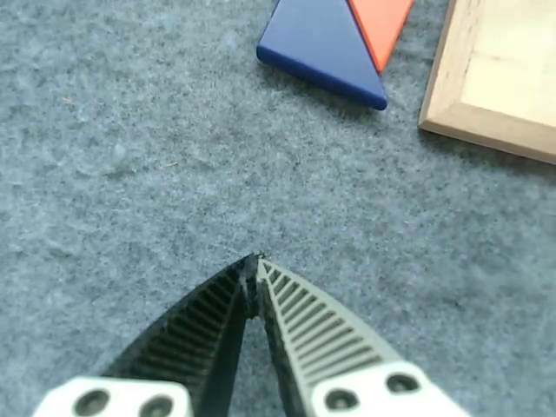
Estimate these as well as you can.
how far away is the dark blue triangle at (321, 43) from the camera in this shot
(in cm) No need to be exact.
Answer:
approximately 13cm
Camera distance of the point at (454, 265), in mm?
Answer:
approximately 130mm
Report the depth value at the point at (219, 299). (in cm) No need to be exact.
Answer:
approximately 11cm
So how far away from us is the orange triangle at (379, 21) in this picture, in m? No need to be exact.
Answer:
approximately 0.13m
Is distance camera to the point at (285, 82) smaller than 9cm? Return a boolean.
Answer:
false
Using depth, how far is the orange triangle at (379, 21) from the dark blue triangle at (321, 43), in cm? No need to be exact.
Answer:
approximately 2cm
